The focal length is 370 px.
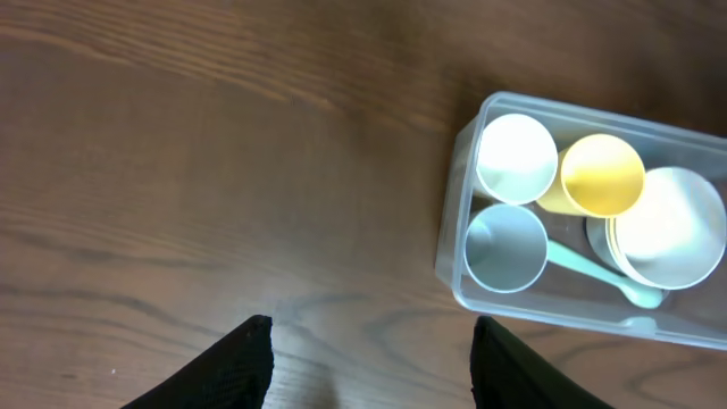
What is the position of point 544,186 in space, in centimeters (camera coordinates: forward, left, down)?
(32.0, -15.5, -1.6)

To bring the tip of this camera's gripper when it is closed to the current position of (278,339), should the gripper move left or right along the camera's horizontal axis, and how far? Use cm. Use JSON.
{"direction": "left", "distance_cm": 9.0}

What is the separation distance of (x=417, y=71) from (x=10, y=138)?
418 millimetres

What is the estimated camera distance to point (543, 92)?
1.377ft

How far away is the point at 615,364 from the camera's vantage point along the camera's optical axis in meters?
0.415

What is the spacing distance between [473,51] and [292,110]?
21.2cm

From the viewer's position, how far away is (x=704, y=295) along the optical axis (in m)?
0.429

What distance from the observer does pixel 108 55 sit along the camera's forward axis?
37.4 centimetres

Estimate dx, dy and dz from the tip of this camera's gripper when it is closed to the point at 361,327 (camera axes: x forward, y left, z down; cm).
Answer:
(29.3, 0.5, 9.5)

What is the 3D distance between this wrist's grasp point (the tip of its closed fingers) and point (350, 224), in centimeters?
29.7

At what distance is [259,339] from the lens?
3.40 inches

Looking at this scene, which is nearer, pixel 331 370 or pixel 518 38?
pixel 331 370

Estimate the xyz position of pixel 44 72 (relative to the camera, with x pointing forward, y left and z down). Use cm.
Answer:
(36.7, 32.4, -13.4)

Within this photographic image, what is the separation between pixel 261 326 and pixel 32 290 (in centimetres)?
40.9

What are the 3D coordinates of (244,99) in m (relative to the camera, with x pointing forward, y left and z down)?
(0.386, 0.128, -0.111)

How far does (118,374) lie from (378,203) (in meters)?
0.311

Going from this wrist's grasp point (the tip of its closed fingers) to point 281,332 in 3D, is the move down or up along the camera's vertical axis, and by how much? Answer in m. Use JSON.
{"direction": "down", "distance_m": 0.098}

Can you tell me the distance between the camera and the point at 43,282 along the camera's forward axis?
1.176 ft

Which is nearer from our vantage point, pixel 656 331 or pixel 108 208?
pixel 656 331

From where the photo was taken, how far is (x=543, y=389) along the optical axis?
0.195ft

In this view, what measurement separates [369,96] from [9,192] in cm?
37.2

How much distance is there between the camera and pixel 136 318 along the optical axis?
1.200 ft

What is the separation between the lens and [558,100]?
422mm

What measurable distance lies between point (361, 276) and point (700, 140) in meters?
0.341
